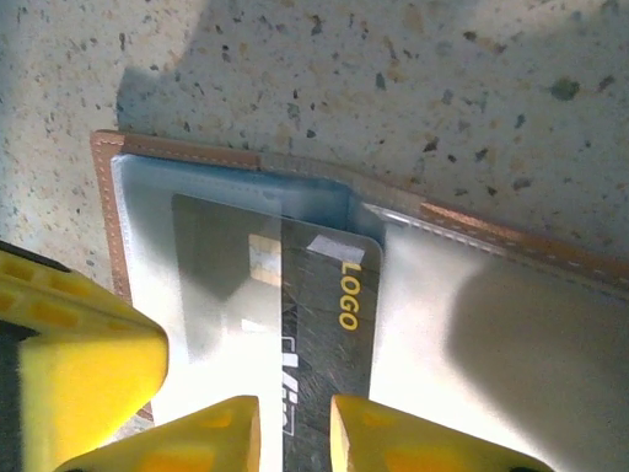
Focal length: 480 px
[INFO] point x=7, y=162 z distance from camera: 17.7 cm
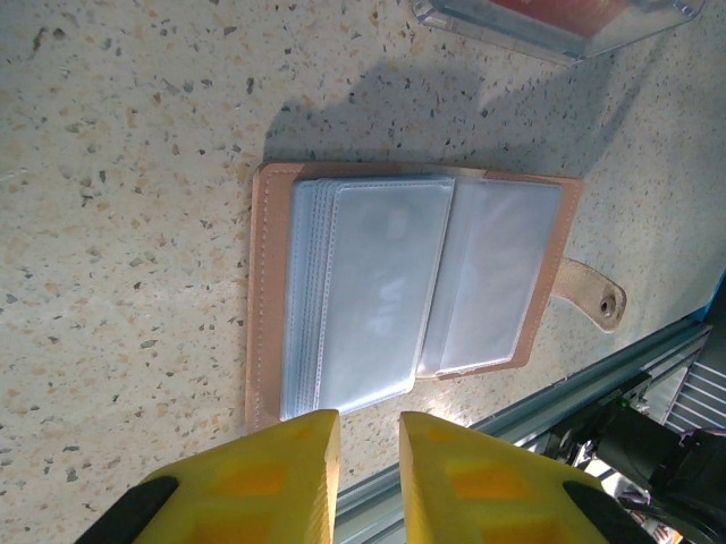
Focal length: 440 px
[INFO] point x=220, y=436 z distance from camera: 16.5 cm
